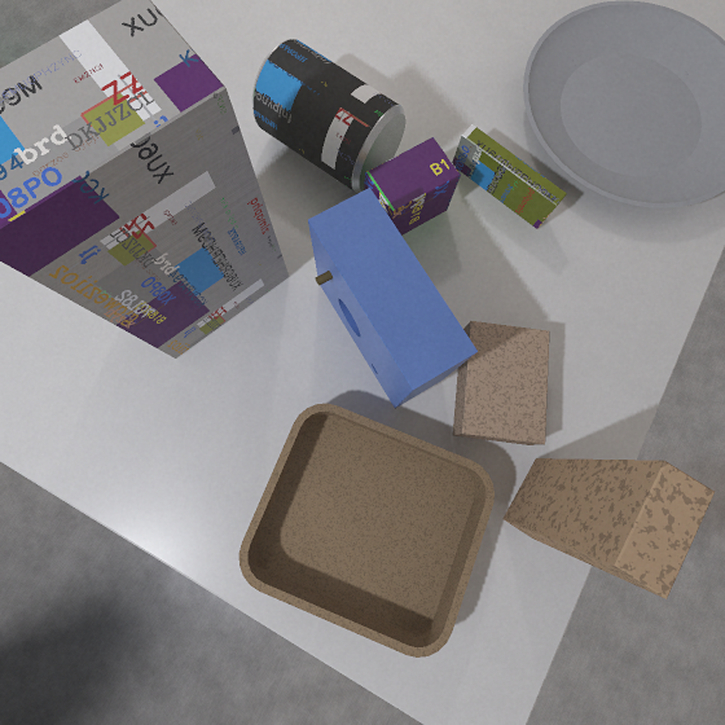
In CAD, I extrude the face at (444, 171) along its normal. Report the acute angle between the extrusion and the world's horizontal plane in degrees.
90
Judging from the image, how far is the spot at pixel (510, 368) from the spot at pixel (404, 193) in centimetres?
16
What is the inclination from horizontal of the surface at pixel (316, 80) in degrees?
5
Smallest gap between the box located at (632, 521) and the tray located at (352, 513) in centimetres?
2
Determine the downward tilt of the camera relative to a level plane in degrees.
78
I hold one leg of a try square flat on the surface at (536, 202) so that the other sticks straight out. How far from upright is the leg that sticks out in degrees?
90
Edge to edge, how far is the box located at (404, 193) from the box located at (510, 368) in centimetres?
10
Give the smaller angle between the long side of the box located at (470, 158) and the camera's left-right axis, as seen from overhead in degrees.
41
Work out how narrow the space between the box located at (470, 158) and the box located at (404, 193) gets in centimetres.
3
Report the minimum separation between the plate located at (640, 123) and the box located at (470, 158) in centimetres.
3
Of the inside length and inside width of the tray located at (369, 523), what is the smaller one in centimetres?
12
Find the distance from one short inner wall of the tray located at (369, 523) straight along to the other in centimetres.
14
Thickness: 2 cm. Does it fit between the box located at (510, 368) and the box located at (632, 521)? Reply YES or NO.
NO
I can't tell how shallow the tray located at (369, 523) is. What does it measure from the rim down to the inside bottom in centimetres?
3
